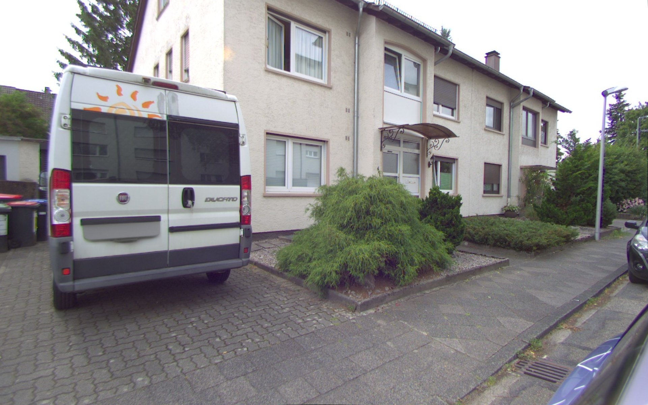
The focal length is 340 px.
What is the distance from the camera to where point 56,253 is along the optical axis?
2999 mm

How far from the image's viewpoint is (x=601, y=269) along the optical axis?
6.48m

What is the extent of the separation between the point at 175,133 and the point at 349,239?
247 centimetres

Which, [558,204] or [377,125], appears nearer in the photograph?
[377,125]

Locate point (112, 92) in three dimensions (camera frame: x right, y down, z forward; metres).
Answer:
(-2.08, -1.02, 3.37)

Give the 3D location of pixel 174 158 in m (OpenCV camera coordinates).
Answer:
(-1.60, -0.43, 3.68)

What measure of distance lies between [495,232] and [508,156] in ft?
30.9

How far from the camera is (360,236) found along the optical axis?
4.65 metres

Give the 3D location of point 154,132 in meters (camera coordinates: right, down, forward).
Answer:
(-1.73, -0.67, 3.51)

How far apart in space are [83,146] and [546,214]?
46.0 ft

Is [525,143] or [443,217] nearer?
[443,217]

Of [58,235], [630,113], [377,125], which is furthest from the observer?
[630,113]

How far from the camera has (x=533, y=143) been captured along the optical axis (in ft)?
54.4

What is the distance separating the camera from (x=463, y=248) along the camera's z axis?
730cm

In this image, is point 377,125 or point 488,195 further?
point 488,195

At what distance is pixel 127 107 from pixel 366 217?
3.12 metres

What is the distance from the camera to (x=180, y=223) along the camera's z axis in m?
3.76

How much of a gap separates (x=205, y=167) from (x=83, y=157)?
3.72 feet

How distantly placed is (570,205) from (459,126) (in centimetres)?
463

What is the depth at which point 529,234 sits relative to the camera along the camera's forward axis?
764 centimetres

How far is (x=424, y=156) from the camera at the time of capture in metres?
10.4

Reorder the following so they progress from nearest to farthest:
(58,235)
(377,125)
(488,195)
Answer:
(58,235) → (377,125) → (488,195)

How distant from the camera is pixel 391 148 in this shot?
9.55 metres
